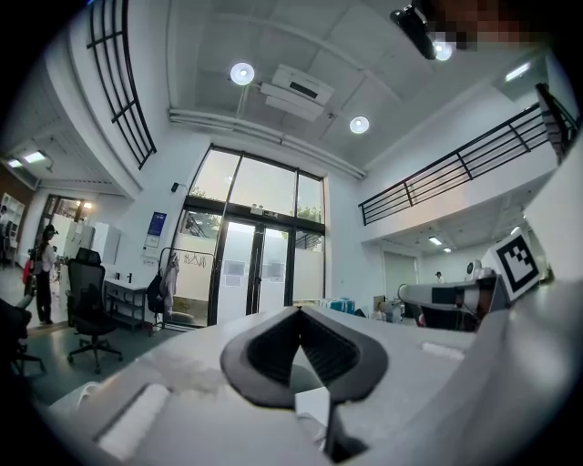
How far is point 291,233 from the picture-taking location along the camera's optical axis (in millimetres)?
3136

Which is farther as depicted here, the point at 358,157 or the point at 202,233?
the point at 358,157

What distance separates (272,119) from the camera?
126.04 inches

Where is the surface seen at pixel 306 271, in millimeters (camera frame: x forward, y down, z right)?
(3076, 791, 248)

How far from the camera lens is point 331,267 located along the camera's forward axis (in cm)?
306.0

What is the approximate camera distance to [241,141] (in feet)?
9.431

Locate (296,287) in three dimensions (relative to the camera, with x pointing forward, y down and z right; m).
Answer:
(2.890, 1.091, 0.019)

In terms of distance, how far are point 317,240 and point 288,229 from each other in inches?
31.80

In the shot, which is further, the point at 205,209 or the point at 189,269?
the point at 205,209

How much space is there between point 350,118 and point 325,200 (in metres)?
2.521

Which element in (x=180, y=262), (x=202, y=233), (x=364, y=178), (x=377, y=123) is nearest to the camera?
(x=180, y=262)

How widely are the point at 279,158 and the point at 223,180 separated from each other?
1592 mm

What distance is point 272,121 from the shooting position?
3.262m

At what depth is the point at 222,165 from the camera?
2887 mm

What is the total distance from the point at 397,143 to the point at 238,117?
430.0cm

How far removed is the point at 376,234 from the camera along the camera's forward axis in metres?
3.226

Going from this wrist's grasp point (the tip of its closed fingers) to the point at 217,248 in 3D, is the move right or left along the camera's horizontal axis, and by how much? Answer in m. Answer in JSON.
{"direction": "left", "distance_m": 1.497}

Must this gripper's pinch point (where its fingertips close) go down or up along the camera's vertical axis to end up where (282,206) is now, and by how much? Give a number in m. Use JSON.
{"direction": "up", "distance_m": 0.800}

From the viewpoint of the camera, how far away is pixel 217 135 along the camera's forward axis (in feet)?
8.659

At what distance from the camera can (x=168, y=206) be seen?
6.446ft

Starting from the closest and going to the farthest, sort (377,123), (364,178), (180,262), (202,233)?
(180,262) < (202,233) < (377,123) < (364,178)

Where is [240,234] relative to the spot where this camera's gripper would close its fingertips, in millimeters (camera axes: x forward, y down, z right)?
(2568, -109, -1137)

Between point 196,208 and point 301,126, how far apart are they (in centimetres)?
361.0

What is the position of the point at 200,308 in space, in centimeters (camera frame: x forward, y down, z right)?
(199.9, 128.1, -168.4)

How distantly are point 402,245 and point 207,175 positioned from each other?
6.494m

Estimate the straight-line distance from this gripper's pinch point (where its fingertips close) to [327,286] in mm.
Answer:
3231

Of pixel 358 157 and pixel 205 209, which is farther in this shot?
pixel 358 157
